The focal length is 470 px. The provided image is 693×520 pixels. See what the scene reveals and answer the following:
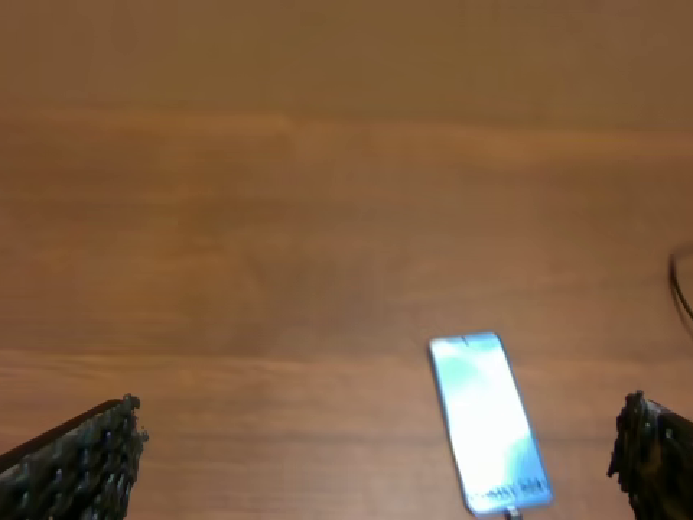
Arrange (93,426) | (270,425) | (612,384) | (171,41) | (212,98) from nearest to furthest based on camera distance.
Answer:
1. (93,426)
2. (270,425)
3. (612,384)
4. (171,41)
5. (212,98)

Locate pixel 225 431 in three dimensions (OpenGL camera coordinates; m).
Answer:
(-0.108, -0.154, -0.424)

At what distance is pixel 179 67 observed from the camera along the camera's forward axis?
2.081ft

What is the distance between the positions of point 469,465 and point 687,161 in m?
0.560

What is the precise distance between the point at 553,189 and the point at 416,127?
209 millimetres

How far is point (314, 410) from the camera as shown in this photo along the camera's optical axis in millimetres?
436

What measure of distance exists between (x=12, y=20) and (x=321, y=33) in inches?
15.13

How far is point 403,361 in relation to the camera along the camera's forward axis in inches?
18.35

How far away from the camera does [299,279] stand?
0.519 meters

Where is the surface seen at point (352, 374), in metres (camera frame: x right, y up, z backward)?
(0.007, -0.112, -0.458)

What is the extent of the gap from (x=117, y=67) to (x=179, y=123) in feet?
0.343

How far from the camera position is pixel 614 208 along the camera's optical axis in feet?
1.953

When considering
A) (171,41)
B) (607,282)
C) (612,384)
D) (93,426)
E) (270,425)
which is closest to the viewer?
(93,426)

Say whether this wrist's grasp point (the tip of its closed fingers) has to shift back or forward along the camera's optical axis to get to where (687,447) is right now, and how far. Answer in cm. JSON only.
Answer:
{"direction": "back", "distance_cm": 2.1}

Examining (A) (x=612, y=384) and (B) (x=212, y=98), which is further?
(B) (x=212, y=98)

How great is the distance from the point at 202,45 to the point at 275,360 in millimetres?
418

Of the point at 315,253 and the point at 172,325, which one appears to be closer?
the point at 172,325

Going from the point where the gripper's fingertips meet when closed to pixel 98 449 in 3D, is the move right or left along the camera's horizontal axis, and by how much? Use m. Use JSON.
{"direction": "left", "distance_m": 0.044}

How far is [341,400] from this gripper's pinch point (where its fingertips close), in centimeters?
36.1

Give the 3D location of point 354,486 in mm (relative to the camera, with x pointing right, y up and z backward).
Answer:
(7, -194, -400)

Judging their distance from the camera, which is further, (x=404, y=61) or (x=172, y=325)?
(x=404, y=61)

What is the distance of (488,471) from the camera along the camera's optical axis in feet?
1.334

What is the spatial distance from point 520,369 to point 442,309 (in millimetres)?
98

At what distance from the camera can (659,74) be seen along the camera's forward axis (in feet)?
2.022

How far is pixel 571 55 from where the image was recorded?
1.972 feet

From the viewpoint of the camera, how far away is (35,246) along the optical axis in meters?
0.534

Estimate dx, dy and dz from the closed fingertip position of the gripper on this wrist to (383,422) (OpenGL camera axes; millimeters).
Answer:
(32, -116, -336)
